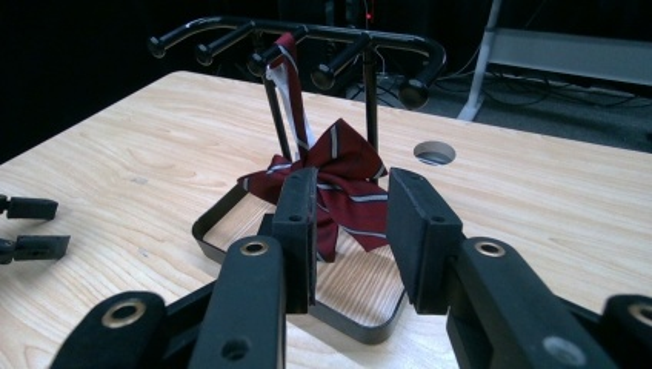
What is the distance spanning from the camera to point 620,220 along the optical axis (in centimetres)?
30.7

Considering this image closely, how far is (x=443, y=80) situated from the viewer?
1.82m

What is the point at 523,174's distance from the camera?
14.32 inches

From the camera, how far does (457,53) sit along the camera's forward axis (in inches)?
67.89

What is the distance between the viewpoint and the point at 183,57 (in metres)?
1.36

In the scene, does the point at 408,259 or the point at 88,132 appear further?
the point at 88,132

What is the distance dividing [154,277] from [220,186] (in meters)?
0.13

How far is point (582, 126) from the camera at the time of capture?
4.668 ft

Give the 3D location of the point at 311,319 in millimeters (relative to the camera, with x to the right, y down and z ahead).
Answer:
(-11, 107, 265)

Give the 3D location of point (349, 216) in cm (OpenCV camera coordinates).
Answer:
(2.0, 2.6, 26.9)

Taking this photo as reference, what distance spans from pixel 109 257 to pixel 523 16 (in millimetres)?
1769

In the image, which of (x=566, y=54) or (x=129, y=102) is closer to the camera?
(x=129, y=102)

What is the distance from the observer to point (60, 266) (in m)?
0.33

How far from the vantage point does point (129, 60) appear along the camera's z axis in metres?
1.15

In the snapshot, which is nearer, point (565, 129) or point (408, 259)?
point (408, 259)

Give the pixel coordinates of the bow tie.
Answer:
(343, 154)

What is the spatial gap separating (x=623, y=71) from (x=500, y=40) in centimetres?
43.5

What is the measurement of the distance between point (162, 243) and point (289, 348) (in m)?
0.18
